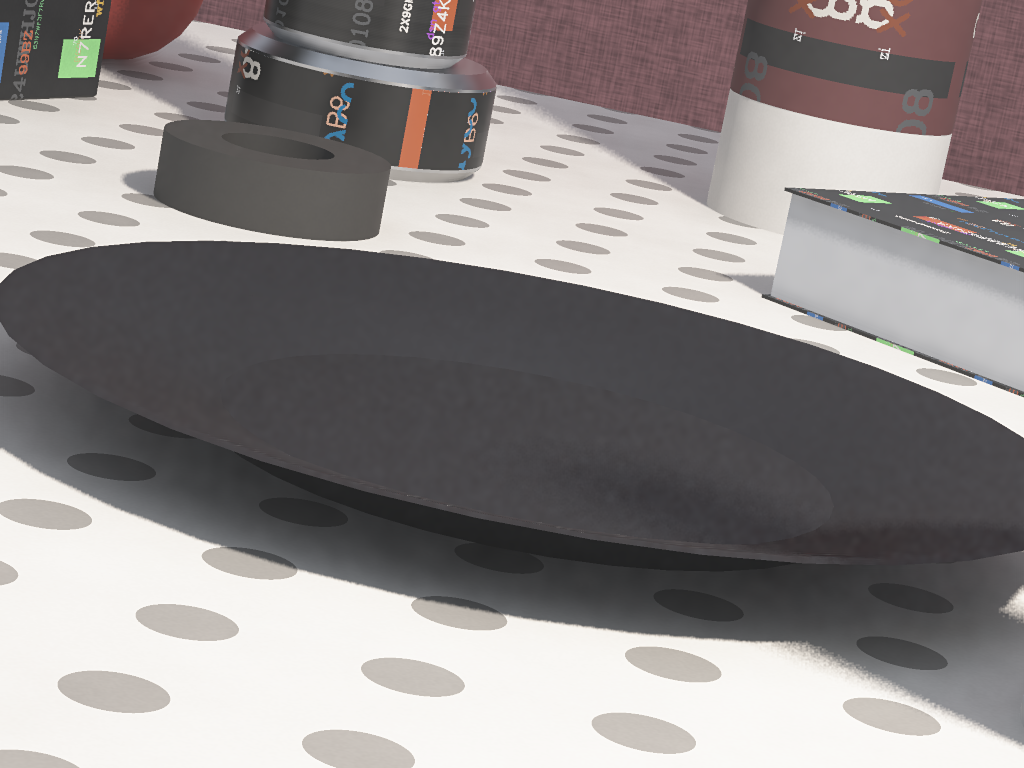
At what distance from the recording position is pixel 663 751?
1.425 ft

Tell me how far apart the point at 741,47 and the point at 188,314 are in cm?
38.2

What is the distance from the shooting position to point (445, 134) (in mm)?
898

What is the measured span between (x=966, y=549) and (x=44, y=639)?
0.178 meters

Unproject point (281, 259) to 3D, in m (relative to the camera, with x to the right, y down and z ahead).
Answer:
(-0.053, -0.029, 0.663)

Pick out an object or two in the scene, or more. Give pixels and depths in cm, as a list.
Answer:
- can (366, 105): 88.4 cm

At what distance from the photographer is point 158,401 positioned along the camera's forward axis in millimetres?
529

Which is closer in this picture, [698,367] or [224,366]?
[224,366]

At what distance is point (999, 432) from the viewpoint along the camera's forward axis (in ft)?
2.037

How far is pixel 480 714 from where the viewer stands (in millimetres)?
435

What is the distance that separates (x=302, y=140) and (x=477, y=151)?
0.111m

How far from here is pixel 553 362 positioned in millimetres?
655

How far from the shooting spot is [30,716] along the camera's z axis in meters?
0.399

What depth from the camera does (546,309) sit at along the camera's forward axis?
0.676 meters

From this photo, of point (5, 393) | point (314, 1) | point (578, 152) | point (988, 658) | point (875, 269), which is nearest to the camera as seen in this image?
point (988, 658)

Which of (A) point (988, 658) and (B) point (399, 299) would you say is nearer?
(A) point (988, 658)

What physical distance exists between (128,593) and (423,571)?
0.062 meters

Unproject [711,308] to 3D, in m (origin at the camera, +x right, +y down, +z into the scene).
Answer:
(0.055, -0.021, 0.789)
